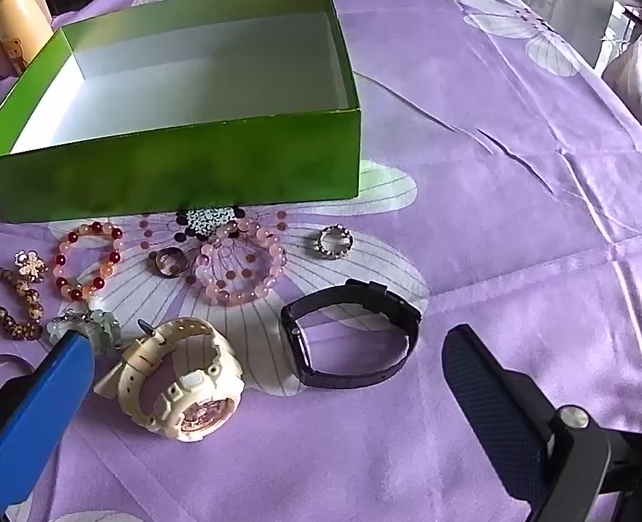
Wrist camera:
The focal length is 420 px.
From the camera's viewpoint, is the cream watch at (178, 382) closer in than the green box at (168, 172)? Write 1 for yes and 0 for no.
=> 1
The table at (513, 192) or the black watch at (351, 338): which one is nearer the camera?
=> The nearer one is the black watch.
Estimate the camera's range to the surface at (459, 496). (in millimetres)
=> Estimated at 174 mm.
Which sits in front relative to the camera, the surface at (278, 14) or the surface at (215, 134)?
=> That would be the surface at (215, 134).
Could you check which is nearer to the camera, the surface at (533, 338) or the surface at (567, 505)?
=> That's the surface at (567, 505).
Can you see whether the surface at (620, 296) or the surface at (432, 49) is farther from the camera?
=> The surface at (432, 49) is farther.
